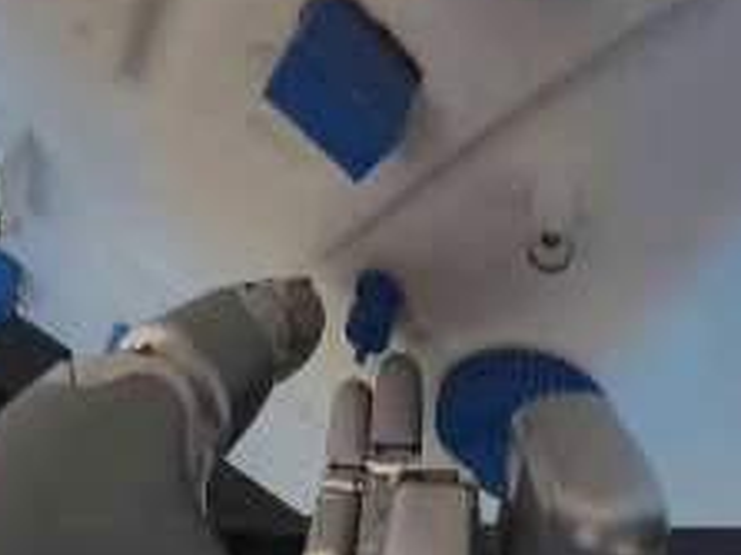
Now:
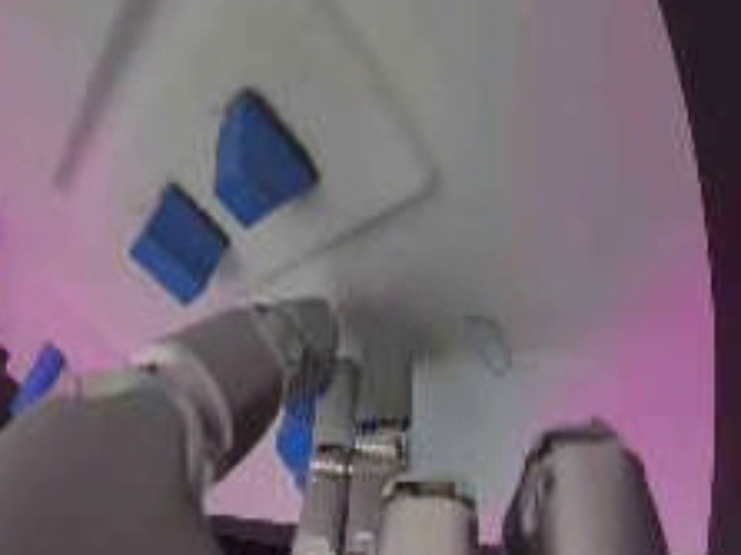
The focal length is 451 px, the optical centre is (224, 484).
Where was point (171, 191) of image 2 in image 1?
out of view
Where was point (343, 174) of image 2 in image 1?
out of view
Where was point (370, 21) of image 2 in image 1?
out of view
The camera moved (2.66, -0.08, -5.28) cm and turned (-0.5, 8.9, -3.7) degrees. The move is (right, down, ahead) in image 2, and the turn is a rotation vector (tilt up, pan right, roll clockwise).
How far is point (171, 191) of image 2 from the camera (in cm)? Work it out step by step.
In image 1: out of view, so can't triangulate
Depth by eye ≈ 11.2 cm
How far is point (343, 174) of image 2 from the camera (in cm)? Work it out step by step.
In image 1: out of view, so can't triangulate
Depth by eye ≈ 8.8 cm
